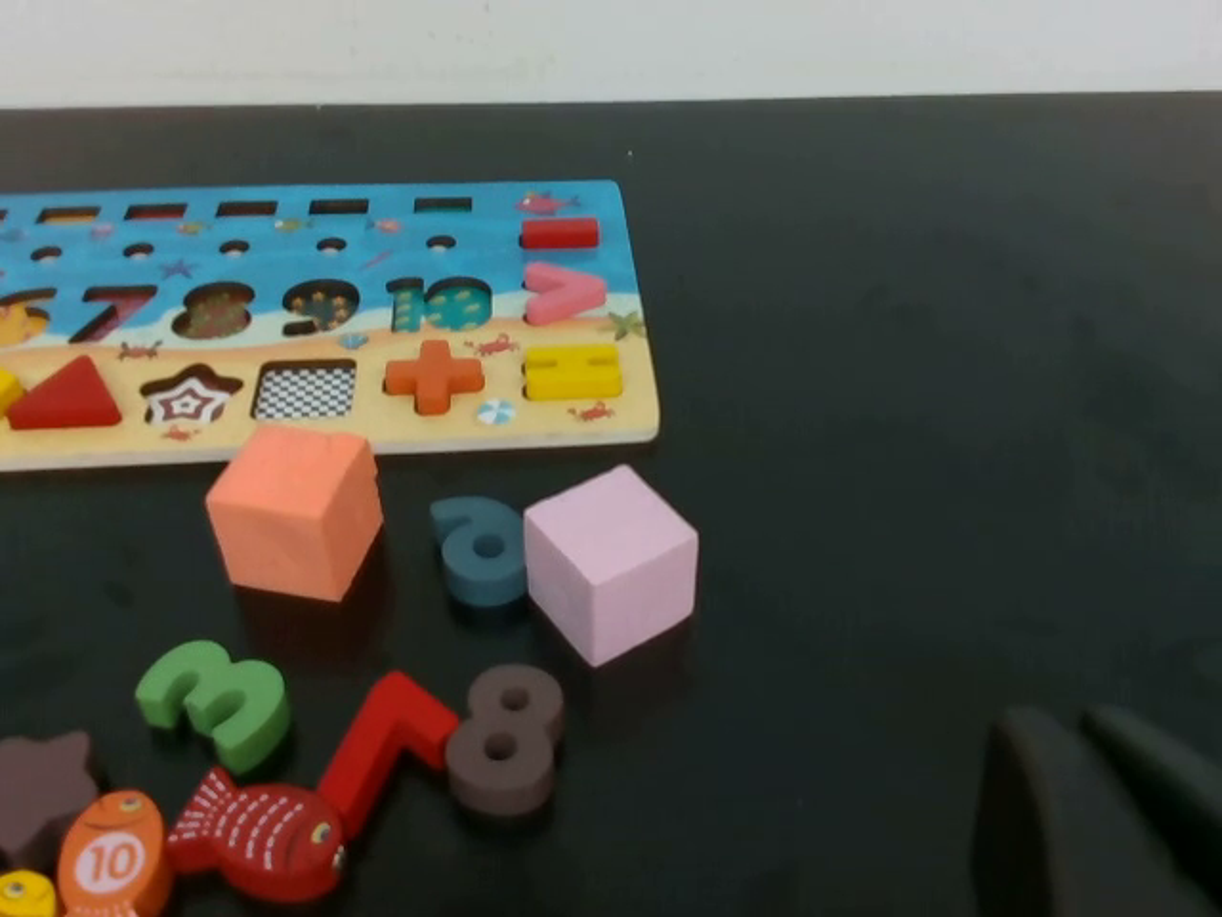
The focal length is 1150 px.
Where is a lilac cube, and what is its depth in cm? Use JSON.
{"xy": [608, 560], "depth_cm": 33.3}
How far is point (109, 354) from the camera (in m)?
0.458
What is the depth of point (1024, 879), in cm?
9.8
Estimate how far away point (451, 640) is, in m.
0.356
